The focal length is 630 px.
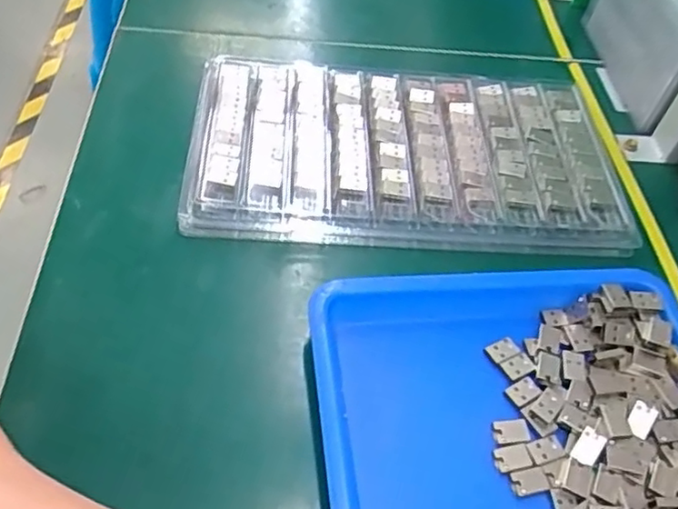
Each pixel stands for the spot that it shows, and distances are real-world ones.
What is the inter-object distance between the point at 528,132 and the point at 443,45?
132 mm

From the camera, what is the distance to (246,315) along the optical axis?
37.1 centimetres

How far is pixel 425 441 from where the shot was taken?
0.33m

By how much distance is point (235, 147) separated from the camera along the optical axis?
425 millimetres

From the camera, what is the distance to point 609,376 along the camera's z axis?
347mm

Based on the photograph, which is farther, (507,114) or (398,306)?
(507,114)

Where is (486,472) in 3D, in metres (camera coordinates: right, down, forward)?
(0.074, 0.109, 0.317)

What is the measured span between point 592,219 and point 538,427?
0.16 meters

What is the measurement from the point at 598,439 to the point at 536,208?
0.519ft

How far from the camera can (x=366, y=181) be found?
1.384 ft

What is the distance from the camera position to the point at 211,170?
1.365 ft

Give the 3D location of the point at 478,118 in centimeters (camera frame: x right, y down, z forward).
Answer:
(10.2, -10.0, 46.6)

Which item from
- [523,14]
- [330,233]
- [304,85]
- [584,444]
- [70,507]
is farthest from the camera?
[523,14]

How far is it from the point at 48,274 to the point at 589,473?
0.31m

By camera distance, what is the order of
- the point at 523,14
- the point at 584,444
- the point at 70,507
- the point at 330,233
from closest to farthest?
the point at 70,507 → the point at 584,444 → the point at 330,233 → the point at 523,14

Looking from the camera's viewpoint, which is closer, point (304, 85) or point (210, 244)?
point (210, 244)

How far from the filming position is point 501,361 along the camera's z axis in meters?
0.35

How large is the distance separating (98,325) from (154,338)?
0.100ft

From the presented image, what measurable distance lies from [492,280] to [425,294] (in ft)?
0.13

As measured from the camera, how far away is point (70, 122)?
5.883 ft

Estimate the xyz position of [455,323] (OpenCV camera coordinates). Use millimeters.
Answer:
(68, 40, 369)

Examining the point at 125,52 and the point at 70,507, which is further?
the point at 125,52

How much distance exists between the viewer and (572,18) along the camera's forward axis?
0.63 metres
